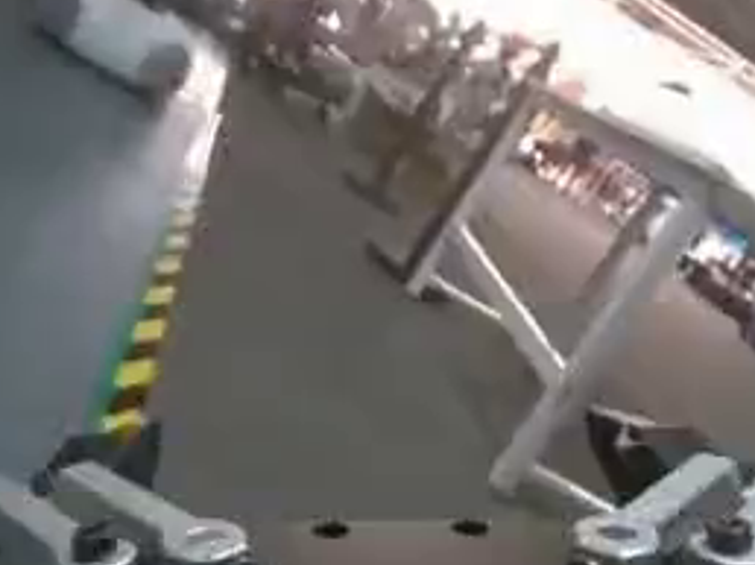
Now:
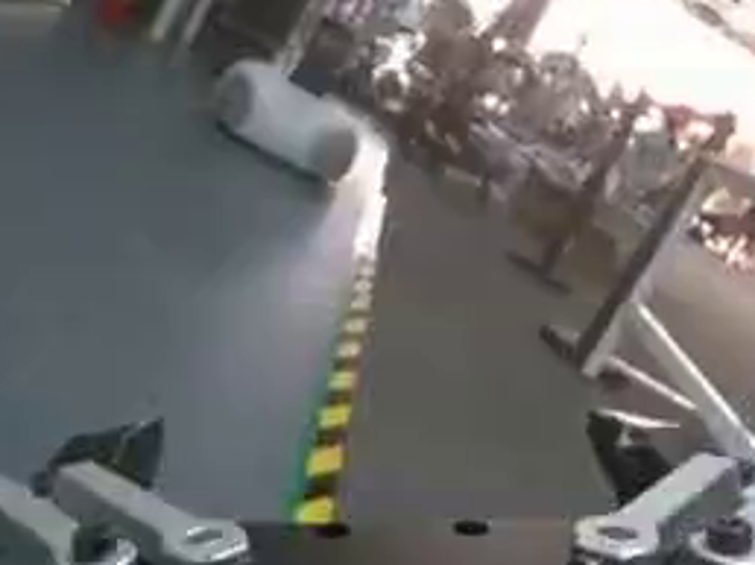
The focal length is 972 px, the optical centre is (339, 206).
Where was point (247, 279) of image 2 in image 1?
[64, 194]
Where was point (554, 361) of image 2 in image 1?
[379, 280]
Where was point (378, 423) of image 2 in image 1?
[196, 338]
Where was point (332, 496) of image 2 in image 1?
[140, 409]
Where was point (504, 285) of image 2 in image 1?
[335, 206]
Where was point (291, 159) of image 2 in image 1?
[119, 73]
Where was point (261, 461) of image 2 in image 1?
[68, 374]
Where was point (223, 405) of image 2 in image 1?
[30, 321]
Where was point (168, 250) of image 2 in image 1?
out of view
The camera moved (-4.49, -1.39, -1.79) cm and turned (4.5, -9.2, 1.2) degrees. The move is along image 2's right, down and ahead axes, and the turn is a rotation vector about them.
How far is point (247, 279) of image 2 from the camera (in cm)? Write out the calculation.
Same point in image 1: (64, 194)
Lens distortion: small
Without the rotation = (64, 194) rotated by (-4.5, 9.2, -1.2) degrees = (227, 274)
Disparity in x = 227 − 247 = -20 px
Pixels from centre = 227 − 339 = -112 px
Depth = (focal length × move right − pixels from centre × move ahead) / disparity = (972 × (-4.49) − (-112) × (-1.79)) / (-20) = (-4364.28 − 200.48) / (-20) = -4564.76 / (-20) = 228.2 cm
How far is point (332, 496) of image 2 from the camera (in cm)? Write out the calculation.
Same point in image 1: (140, 409)
Lens distortion: small
Without the rotation = (140, 409) rotated by (-4.5, 9.2, -1.2) degrees = (302, 488)
Disparity in x = 302 − 332 = -30 px
Pixels from centre = 302 − 339 = -37 px
Depth = (focal length × move right − pixels from centre × move ahead) / disparity = (972 × (-4.49) − (-37) × (-1.79)) / (-30) = (-4364.28 − 66.23) / (-30) = -4430.51 / (-30) = 147.7 cm
